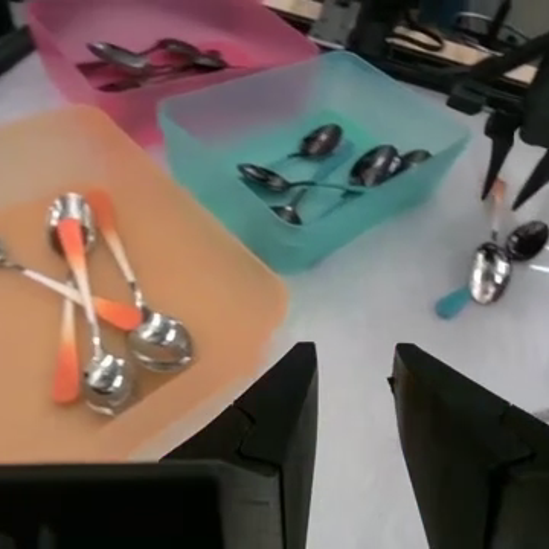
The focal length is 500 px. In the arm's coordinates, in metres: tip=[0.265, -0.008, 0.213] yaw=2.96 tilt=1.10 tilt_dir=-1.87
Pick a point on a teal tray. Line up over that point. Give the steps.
Teal tray: pixel (217, 168)
Going straight down, the gripper lands: below the picture
Gap right in the picture ≈ -0.051 m
Gap up in the picture ≈ 0.265 m
Picture right, in the arm's axes = (cos(yaw), sin(yaw)) = (cos(2.96), sin(2.96)) = (-0.984, 0.181)
Picture up, in the arm's axes = (-sin(yaw), cos(yaw)) = (-0.181, -0.984)
Move = gap right · picture right + gap up · picture up = -0.051 · (-0.984, 0.181) + 0.265 · (-0.181, -0.984) = (0.002, -0.270) m
Goal = tip + move = (0.265, -0.008) + (0.002, -0.270) = (0.267, -0.278) m
Length of the move = √(0.002² + (-0.270)²) = 0.270 m
Lined up before moving (within 0.02 m)? 0.270 ≥ 0.02, so no
